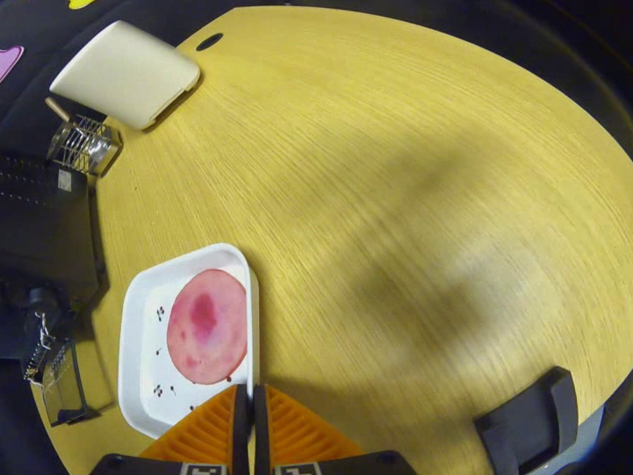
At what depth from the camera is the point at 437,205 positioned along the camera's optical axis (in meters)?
0.16

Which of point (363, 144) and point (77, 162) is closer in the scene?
point (363, 144)

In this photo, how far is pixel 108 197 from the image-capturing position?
1.021 ft

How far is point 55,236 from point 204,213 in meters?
0.19

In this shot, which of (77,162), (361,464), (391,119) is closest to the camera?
(361,464)

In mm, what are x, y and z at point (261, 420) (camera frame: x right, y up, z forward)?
(-19, -87, 96)

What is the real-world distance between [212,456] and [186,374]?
0.407 ft

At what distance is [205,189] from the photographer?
234 millimetres

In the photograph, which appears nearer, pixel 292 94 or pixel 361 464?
pixel 361 464

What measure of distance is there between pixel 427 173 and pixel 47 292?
0.35m

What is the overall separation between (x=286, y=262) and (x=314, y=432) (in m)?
0.12

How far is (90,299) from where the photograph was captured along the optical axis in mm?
278

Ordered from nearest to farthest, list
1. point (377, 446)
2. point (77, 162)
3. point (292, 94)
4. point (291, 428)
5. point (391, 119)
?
point (291, 428) < point (377, 446) < point (391, 119) < point (292, 94) < point (77, 162)

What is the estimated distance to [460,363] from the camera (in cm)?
13.4

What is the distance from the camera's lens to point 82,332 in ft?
0.90

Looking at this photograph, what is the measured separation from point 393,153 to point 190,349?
21.0 centimetres

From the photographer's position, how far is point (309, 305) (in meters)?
0.18

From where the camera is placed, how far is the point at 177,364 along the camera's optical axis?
0.18 meters

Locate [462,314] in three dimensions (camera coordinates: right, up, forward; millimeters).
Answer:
(84, -45, 142)

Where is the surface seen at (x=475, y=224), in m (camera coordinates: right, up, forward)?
(0.094, 0.012, 0.151)

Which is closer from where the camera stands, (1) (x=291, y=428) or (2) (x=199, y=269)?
(1) (x=291, y=428)

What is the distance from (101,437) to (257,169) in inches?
18.27

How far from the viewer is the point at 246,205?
212 mm
